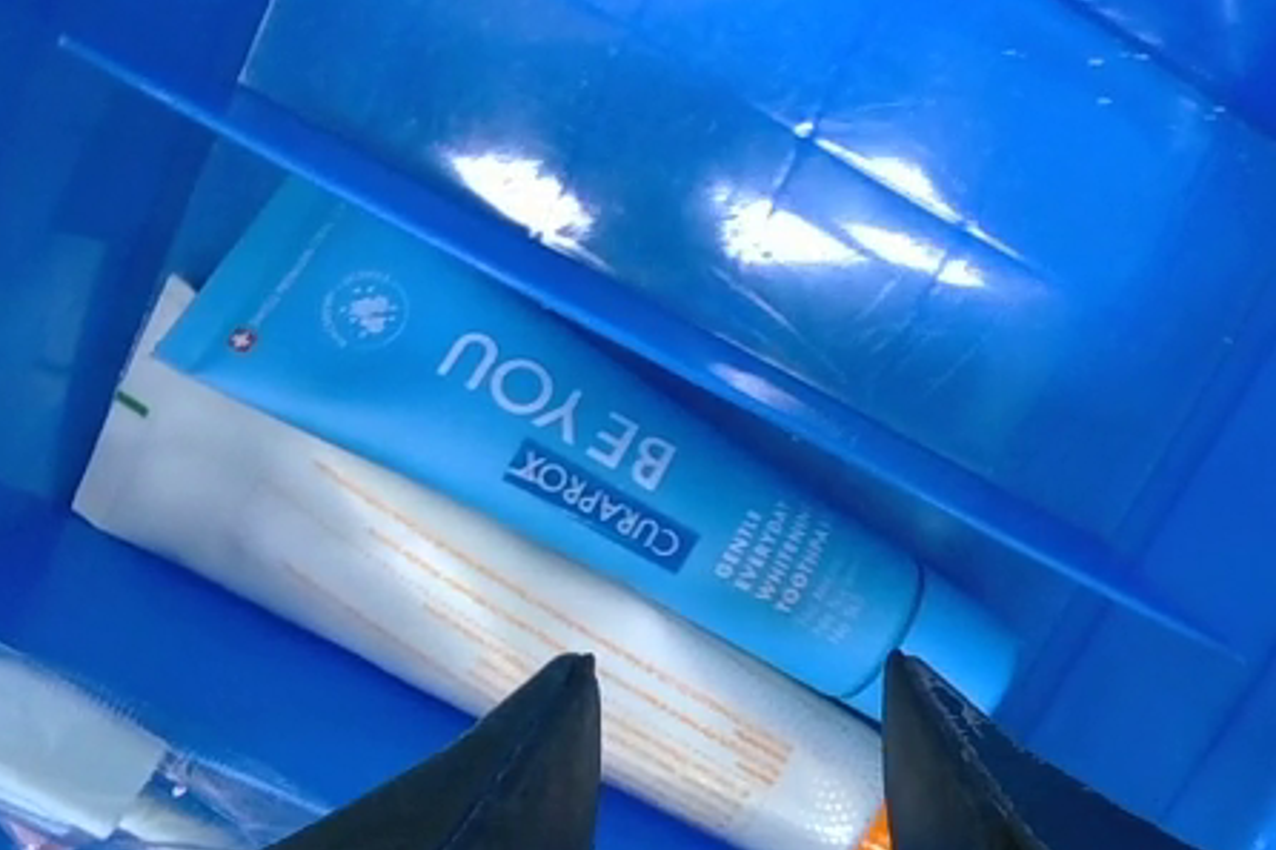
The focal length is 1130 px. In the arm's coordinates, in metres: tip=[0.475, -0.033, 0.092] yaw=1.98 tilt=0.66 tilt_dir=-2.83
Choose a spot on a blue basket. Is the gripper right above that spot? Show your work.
Blue basket: at (1205, 178)
Where the gripper would land: (723, 599)
Error right in the picture: about 0.088 m
Error up in the picture: about 0.070 m
Picture right, in the arm's axes = (cos(yaw), sin(yaw)) = (cos(1.98), sin(1.98)) = (-0.398, 0.917)
Picture up, in the arm's axes = (-sin(yaw), cos(yaw)) = (-0.917, -0.398)
Move = error right * picture right + error up * picture up = 0.088 * (-0.398, 0.917) + 0.070 * (-0.917, -0.398) = (-0.099, 0.053) m
Goal = tip + move = (0.475, -0.033) + (-0.099, 0.053) = (0.376, 0.020) m
Distance to move = sqrt((-0.099)^2 + 0.053^2) = 0.112 m
Lined up (within 0.02 m)? 0.112 >= 0.02, so no
